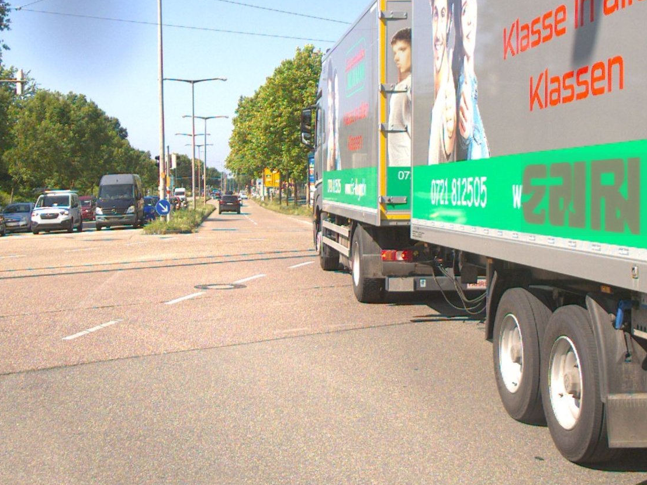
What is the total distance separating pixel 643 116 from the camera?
4.45 meters

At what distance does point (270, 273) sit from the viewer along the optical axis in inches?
676

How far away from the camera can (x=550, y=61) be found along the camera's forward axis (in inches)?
220

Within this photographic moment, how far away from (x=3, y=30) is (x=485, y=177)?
47.8 metres

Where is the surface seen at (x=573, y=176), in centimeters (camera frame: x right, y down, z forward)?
(138, -35, 533)

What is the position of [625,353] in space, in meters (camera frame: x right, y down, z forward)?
(1.54, 0.54, 5.01)

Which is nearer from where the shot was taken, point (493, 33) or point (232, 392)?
point (493, 33)

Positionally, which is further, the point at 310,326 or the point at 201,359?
the point at 310,326

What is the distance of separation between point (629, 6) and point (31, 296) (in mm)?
11335

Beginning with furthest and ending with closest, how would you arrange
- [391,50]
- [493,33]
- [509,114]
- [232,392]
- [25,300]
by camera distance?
[25,300]
[391,50]
[232,392]
[493,33]
[509,114]

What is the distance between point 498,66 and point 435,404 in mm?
2344

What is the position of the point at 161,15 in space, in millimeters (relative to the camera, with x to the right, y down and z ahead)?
(-6344, -8438, 36165)

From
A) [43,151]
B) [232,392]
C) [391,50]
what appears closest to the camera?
[232,392]

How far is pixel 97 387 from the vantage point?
761 cm

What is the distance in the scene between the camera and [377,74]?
417 inches

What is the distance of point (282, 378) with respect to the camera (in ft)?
26.1

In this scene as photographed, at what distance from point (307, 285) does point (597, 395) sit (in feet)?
32.2

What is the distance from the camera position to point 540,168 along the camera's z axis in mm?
5856

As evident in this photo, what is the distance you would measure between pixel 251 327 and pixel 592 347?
585 cm

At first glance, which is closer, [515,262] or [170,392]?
[515,262]

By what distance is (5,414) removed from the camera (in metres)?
6.63

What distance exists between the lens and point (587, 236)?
5163 mm

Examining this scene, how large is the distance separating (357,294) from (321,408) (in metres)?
7.05
